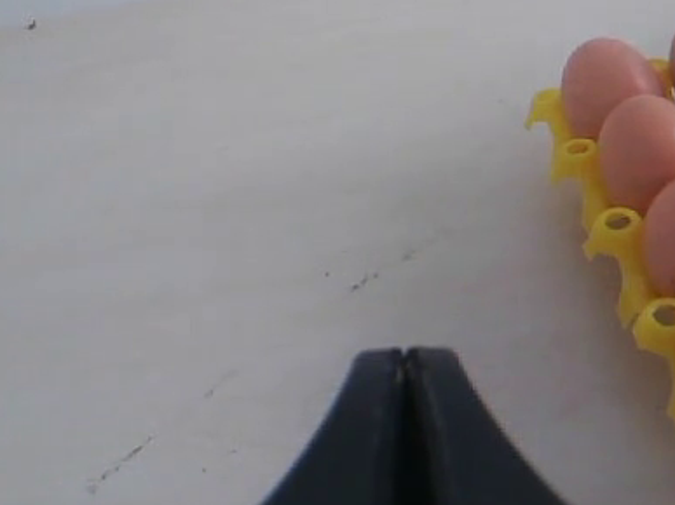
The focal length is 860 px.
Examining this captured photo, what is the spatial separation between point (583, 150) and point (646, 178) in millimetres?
41

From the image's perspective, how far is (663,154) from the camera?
0.293 m

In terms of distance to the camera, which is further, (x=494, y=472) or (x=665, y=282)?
(x=665, y=282)

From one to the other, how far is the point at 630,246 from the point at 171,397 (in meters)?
0.184

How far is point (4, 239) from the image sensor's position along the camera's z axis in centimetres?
45.4

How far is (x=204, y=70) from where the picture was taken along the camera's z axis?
555mm

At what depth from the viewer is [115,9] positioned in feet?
2.149

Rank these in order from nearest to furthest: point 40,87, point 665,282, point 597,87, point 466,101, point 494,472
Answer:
point 494,472, point 665,282, point 597,87, point 466,101, point 40,87

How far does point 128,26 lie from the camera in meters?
0.629

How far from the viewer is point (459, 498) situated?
8.1 centimetres

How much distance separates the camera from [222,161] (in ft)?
1.537

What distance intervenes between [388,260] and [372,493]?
29.9 cm

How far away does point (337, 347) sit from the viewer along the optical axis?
34.9 centimetres

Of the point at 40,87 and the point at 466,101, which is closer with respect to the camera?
the point at 466,101

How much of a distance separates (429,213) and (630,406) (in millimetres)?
137

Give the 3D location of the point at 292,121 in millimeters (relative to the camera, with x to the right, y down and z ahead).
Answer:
(-26, -75, 487)

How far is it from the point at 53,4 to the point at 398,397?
63.2 centimetres

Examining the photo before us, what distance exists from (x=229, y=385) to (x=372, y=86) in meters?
0.225

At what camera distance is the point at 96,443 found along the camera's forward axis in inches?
13.27

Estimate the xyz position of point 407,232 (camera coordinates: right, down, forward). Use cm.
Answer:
(3.2, -0.9, 39.3)

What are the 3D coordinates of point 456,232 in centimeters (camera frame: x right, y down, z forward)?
(5.4, -0.9, 38.6)

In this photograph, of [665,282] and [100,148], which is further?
[100,148]

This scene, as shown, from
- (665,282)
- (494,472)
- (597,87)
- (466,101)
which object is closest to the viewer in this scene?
(494,472)
